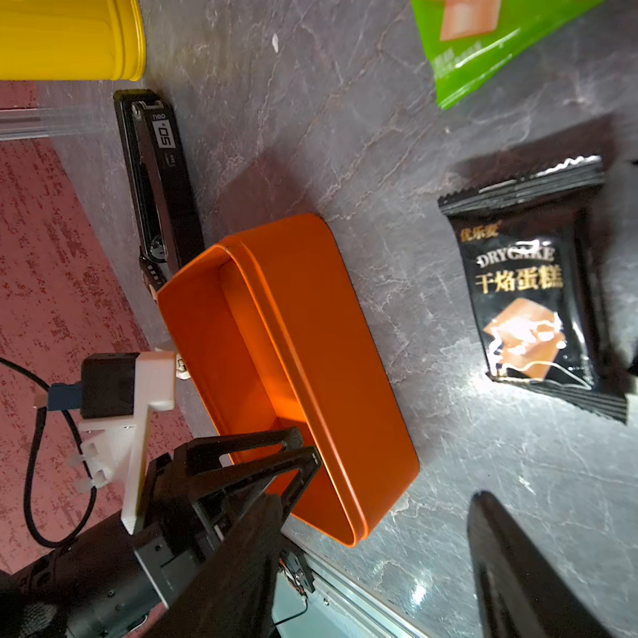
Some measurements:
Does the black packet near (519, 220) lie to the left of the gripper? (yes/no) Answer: no
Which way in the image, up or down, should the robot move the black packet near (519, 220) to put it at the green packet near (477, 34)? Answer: up
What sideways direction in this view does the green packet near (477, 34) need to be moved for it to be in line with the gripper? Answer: left
